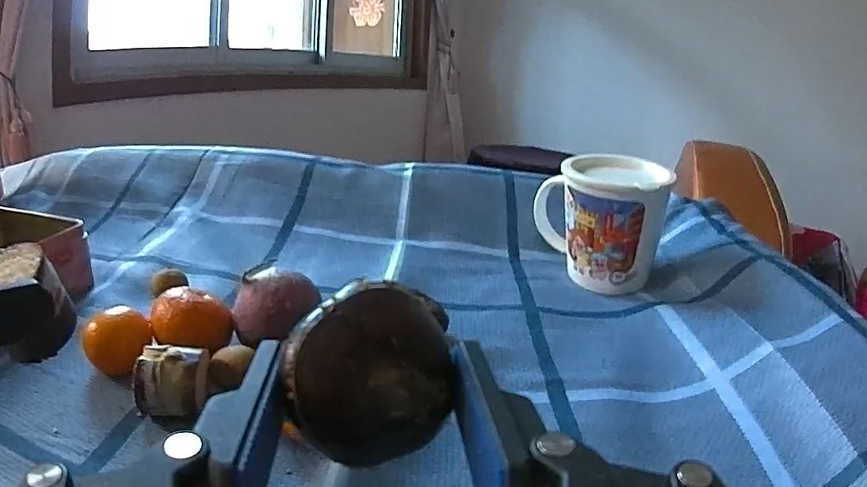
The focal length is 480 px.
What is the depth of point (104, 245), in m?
0.401
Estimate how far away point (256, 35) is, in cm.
173.1
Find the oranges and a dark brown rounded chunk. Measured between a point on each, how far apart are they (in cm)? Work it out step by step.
Oranges: pixel (117, 337), depth ≈ 22.0 cm
Dark brown rounded chunk: pixel (372, 377), depth ≈ 10.0 cm
Offset across the image ≈ 13.2 cm
Depth offset = 22.0 - 10.0 = 12.0 cm
Total distance = √(offset across the image² + depth offset²) = √(13.2² + 12.0²) = 17.8 cm
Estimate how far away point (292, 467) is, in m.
0.181
